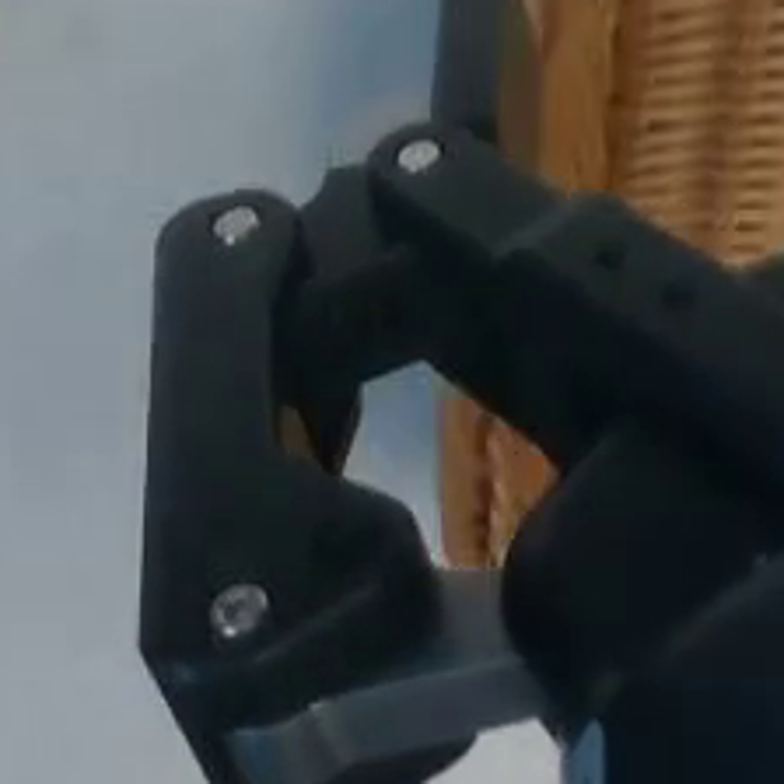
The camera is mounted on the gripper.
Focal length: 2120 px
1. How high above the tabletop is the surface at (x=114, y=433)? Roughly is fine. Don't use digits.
zero inches
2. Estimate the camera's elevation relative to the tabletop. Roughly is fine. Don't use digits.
fourteen inches
